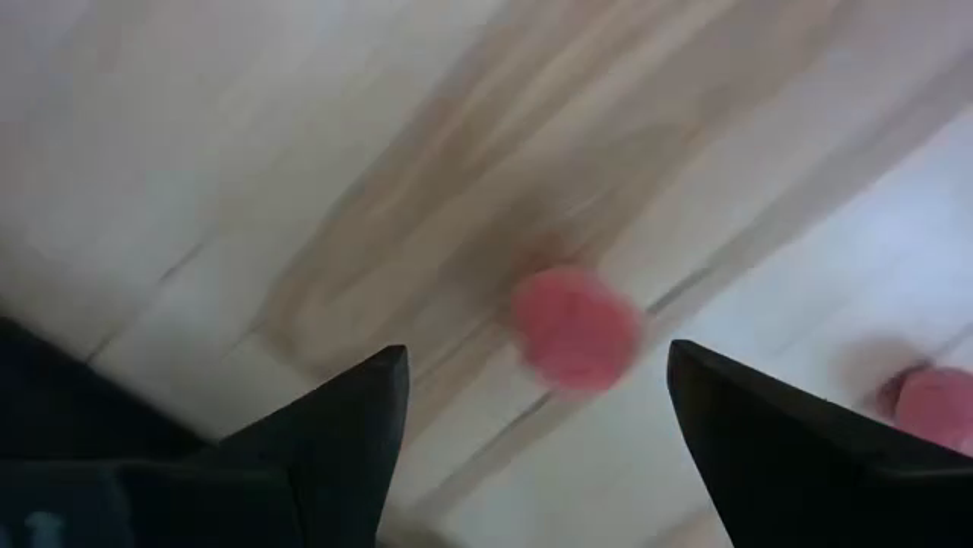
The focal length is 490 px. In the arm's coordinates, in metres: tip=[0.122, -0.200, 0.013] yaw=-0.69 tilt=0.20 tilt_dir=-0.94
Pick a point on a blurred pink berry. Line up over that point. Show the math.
Blurred pink berry: pixel (575, 326)
Going straight down, the gripper lands at: (523, 337)
Error right in the image ~ 0.011 m
Error up in the image ~ 0.005 m
Image right, in the arm's axes = (cos(yaw), sin(yaw)) = (cos(-0.69), sin(-0.69)) = (0.771, -0.637)
Image up, in the arm's axes = (-sin(yaw), cos(yaw)) = (0.637, 0.771)
Move = error right * image right + error up * image up = 0.011 * (0.771, -0.637) + 0.005 * (0.637, 0.771) = (0.012, -0.003) m
Goal = tip + move = (0.122, -0.200) + (0.012, -0.003) = (0.134, -0.203) m
Length of the move = sqrt(0.012**2 + (-0.003)**2) = 0.012 m
Already lined up (within 0.02 m)? 0.012 < 0.02, so yes
